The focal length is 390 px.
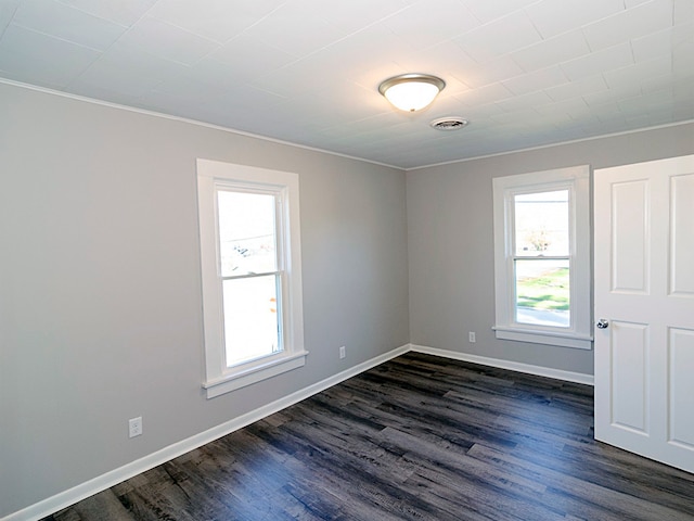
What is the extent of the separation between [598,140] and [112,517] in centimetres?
478

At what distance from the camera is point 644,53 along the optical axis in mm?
1982

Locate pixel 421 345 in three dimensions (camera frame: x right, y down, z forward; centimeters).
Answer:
(99, 113, 514)

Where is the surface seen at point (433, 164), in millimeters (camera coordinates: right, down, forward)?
(1064, -1185, 4789)

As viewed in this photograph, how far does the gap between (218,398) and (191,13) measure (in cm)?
260

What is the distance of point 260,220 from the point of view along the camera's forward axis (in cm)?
345

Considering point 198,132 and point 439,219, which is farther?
point 439,219

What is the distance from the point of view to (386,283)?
483cm

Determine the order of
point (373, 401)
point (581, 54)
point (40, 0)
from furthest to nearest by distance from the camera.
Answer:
point (373, 401) → point (581, 54) → point (40, 0)

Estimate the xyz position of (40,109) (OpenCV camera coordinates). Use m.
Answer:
(-1.74, -0.86, 2.21)

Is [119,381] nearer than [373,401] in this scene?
Yes

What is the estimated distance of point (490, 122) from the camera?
122 inches

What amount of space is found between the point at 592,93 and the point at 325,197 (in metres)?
2.36

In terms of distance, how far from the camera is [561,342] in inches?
159

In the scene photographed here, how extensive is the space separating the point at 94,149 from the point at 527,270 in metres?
4.10

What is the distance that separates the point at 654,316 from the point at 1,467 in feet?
13.1

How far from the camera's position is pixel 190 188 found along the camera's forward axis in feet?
9.43

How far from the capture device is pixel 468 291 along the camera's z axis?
4.67 m

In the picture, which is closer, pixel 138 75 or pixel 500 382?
pixel 138 75

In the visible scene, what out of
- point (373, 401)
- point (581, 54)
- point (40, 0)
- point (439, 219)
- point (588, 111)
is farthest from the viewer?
point (439, 219)

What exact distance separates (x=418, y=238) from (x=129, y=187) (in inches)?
136

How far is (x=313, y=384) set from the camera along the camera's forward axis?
3885mm

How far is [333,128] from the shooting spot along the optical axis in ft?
10.4
